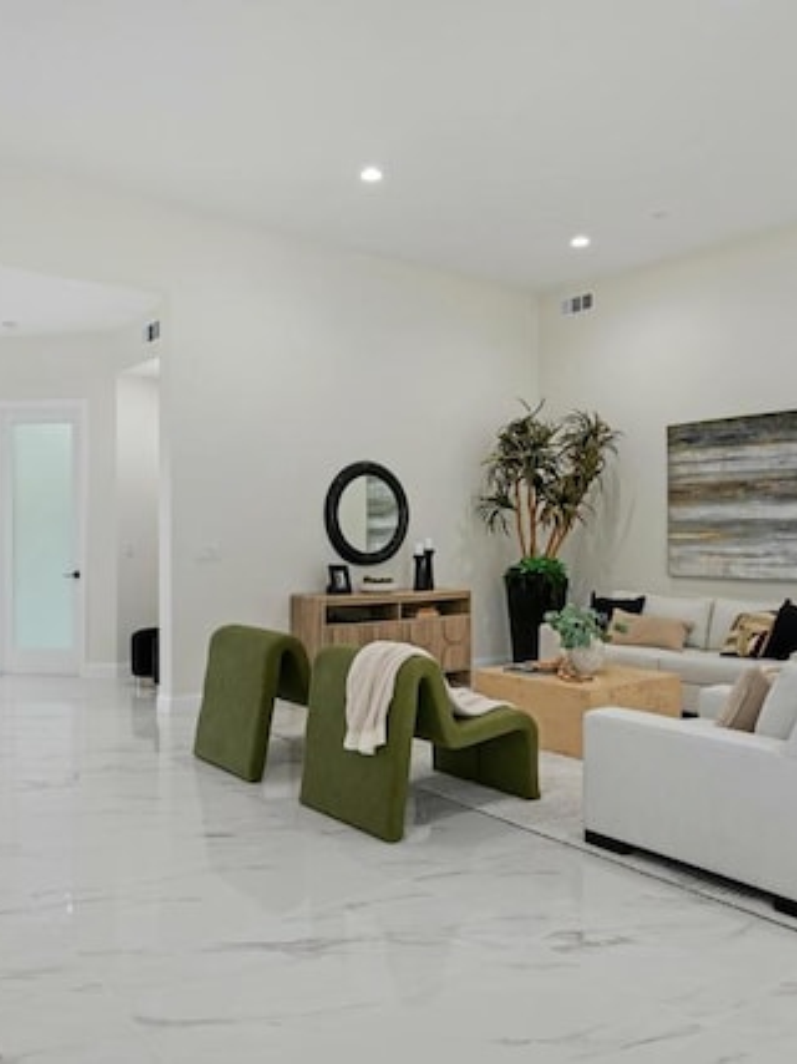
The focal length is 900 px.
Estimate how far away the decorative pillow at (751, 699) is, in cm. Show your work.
Edges: (760, 665), (733, 730)
True size ≈ 25.4 cm
Size in pixels = √((760 - 733)² + (730 - 665)²) = 70 px
Distance = focal length × true size / size in pixels = 900 × 25.4 / 70 = 326.6 cm
